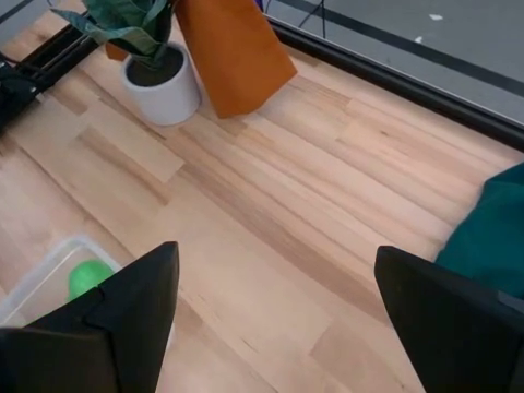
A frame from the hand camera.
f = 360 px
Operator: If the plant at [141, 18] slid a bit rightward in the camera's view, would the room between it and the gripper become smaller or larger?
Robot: Smaller.
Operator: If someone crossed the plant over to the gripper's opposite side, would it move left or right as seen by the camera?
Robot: Right.
